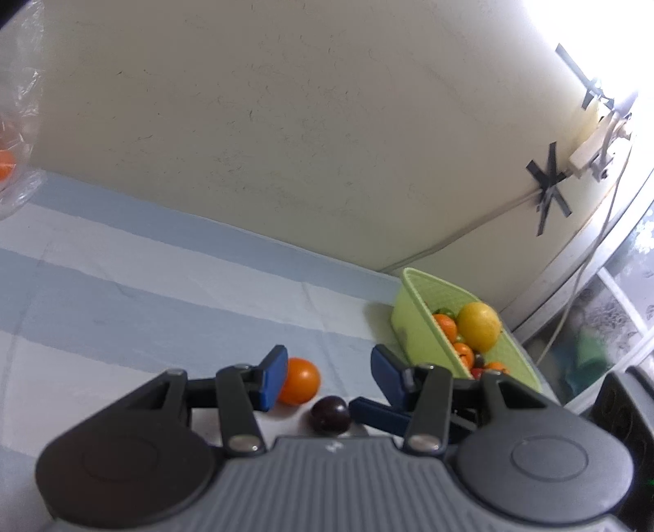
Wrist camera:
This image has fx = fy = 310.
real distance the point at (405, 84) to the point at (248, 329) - 262mm.
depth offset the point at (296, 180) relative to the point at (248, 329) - 86mm.
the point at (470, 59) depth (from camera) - 232mm.
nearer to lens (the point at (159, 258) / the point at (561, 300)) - The point at (159, 258).
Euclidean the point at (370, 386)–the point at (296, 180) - 205mm.
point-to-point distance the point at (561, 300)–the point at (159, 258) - 783mm.
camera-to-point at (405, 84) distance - 244mm.
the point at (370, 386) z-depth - 228mm.
